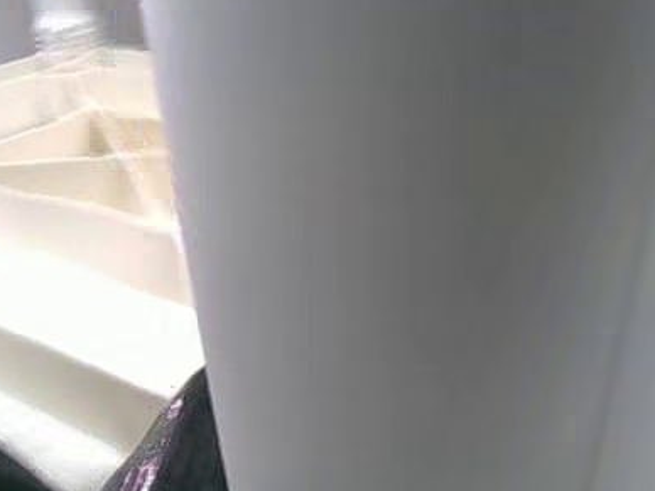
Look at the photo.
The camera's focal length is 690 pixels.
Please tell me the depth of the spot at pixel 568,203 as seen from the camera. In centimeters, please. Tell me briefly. 4.7cm.
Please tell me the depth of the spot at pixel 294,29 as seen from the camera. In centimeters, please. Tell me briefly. 4.7cm.
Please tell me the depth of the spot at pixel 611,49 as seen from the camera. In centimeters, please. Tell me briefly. 4.3cm.
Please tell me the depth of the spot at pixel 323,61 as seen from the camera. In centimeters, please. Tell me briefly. 4.7cm.
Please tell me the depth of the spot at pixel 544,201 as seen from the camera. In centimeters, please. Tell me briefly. 4.7cm.
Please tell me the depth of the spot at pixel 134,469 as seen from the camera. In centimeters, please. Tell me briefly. 6.2cm.
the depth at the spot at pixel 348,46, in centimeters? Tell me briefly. 4.6cm or so.
